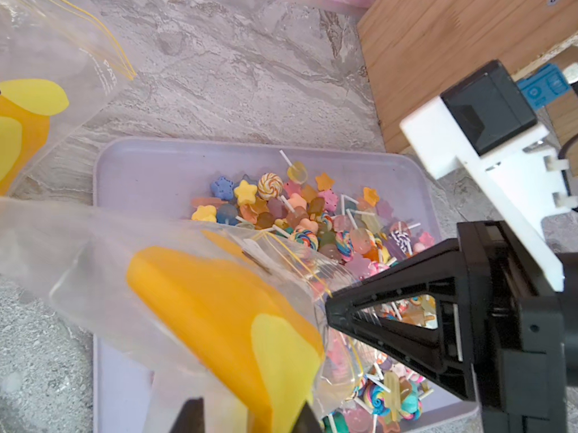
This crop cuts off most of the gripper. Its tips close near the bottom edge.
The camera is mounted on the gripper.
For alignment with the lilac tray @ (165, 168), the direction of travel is left.
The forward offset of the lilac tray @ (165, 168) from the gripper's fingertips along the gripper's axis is 26.8 cm.
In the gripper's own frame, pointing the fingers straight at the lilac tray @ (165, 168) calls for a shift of 7.5 cm left and 4.9 cm down.
